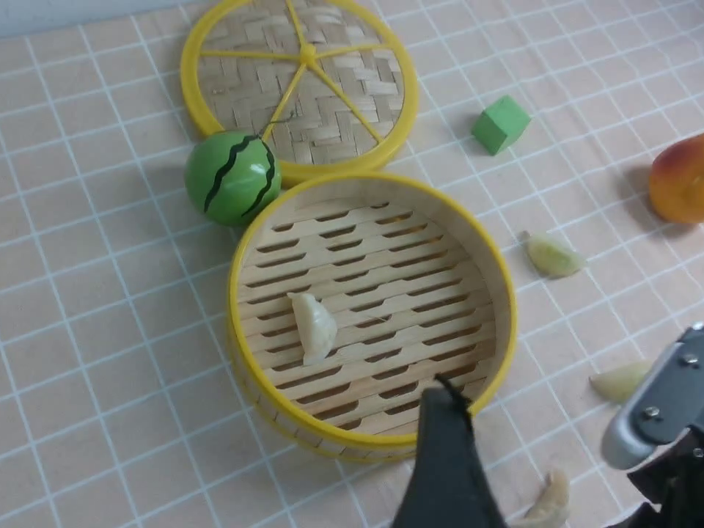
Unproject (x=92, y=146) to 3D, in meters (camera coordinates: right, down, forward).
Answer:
(-0.225, -0.102, 0.573)

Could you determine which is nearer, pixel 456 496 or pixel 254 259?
pixel 456 496

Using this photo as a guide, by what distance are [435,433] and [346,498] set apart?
1.384ft

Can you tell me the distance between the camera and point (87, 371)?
0.492m

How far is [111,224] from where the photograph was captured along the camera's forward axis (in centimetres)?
54.6

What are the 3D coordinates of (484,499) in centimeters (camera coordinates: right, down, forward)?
(1.7, 3.0, 8.3)

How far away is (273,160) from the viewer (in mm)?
524

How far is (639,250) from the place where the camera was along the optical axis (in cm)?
65.7

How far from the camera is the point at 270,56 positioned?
1.998 ft

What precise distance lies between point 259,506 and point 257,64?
1.251 ft

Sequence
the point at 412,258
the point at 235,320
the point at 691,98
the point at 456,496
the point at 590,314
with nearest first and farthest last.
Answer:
1. the point at 456,496
2. the point at 235,320
3. the point at 412,258
4. the point at 590,314
5. the point at 691,98

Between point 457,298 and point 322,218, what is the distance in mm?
130

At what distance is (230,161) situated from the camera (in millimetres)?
500

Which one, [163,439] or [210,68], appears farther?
[210,68]

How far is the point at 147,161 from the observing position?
578 millimetres

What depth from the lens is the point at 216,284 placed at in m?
0.543

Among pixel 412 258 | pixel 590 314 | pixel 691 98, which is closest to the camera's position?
pixel 412 258

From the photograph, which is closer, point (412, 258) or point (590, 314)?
point (412, 258)

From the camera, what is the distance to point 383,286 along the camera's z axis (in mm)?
534

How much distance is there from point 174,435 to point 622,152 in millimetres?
526

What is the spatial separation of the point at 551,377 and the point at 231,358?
0.900ft

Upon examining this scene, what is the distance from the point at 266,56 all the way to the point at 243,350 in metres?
0.291

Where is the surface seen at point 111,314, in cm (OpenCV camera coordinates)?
(-18.8, 4.0, 51.4)
